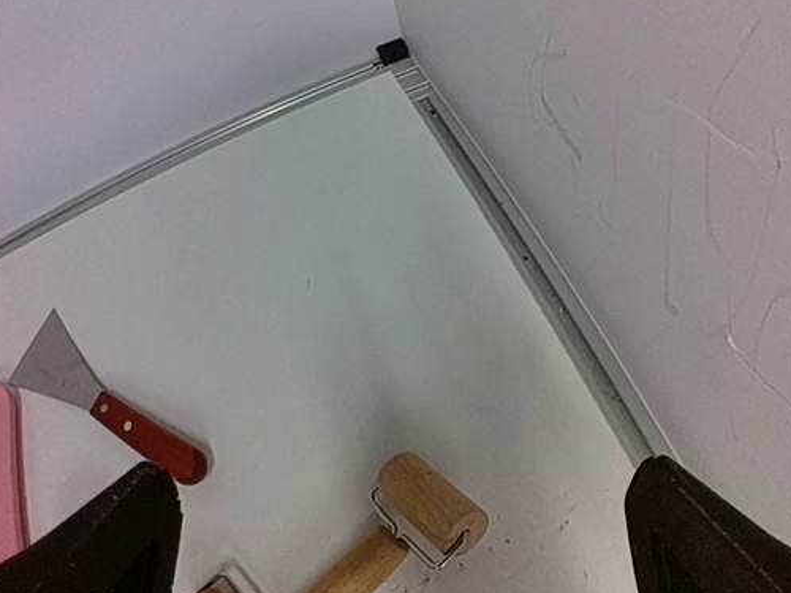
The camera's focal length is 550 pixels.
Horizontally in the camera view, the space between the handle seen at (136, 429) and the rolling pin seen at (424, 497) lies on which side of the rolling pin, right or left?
left
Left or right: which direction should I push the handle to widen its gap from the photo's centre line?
left
